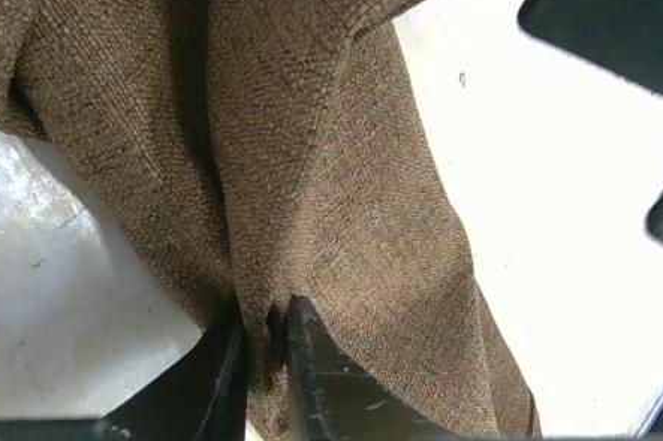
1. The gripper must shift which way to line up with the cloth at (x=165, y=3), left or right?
left
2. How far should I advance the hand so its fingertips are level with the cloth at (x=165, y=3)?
2.5 cm
